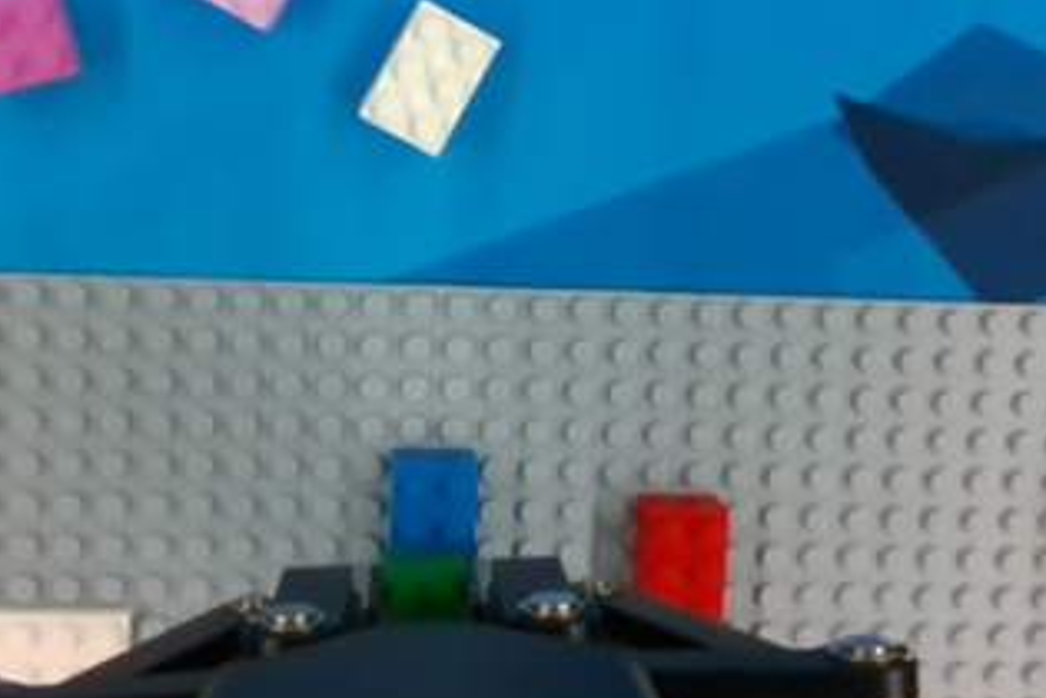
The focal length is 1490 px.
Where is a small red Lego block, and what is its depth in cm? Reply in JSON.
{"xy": [679, 520], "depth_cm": 28.4}
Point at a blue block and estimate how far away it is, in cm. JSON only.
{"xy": [436, 473], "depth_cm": 27.9}
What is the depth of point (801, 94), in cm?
28.4
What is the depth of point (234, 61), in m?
0.276
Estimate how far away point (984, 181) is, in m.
0.289
